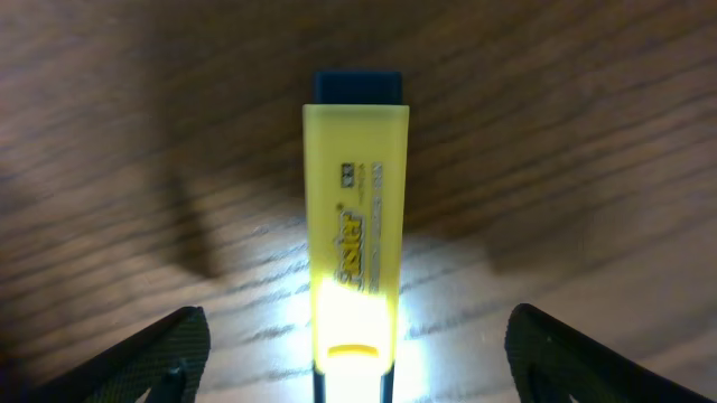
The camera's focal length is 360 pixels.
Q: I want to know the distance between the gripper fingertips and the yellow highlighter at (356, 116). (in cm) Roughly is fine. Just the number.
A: 6
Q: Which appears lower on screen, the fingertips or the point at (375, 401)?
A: the point at (375, 401)
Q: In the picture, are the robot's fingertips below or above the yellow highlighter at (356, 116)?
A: below
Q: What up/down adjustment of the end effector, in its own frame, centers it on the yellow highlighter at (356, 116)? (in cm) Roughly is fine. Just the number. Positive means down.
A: -5
